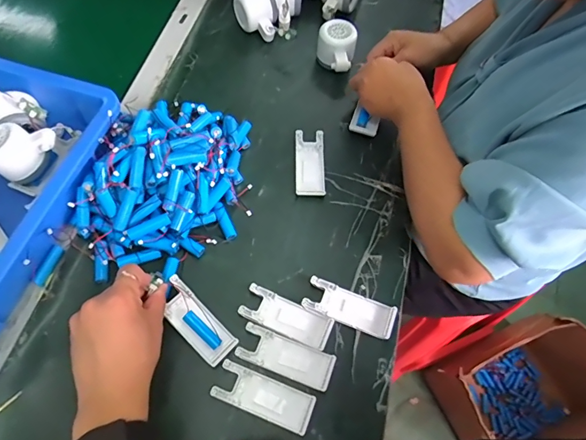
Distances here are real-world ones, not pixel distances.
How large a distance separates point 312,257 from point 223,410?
202 millimetres

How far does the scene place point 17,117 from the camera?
513 millimetres

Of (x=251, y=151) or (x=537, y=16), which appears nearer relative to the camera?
(x=537, y=16)

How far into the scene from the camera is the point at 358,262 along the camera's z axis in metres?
0.52

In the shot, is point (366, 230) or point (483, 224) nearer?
point (483, 224)

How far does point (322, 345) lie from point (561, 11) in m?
0.46

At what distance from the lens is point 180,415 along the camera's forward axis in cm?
42.2

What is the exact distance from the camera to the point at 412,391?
3.925 ft

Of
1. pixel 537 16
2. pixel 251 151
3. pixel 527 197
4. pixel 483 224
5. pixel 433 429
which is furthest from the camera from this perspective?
pixel 433 429

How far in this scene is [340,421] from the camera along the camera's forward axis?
43.3 cm

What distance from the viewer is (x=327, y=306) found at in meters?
0.48

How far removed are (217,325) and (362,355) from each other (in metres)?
0.17

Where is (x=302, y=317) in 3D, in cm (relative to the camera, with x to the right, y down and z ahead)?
(1.0, 11.3, 47.6)

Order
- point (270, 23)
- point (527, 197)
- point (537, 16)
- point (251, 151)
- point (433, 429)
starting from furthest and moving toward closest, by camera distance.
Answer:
1. point (433, 429)
2. point (270, 23)
3. point (251, 151)
4. point (537, 16)
5. point (527, 197)

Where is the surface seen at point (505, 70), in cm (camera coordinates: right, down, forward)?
(24.9, -17.5, 48.5)

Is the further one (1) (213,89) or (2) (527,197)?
(1) (213,89)

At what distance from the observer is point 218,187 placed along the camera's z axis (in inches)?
20.05

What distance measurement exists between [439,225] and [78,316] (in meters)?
0.37

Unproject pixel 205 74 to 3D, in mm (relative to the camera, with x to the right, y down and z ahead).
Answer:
(-137, -228, 645)

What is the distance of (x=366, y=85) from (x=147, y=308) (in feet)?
1.27

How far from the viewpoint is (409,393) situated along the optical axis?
119.6cm

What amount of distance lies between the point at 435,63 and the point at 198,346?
533 millimetres

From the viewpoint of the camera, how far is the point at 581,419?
115.4 cm
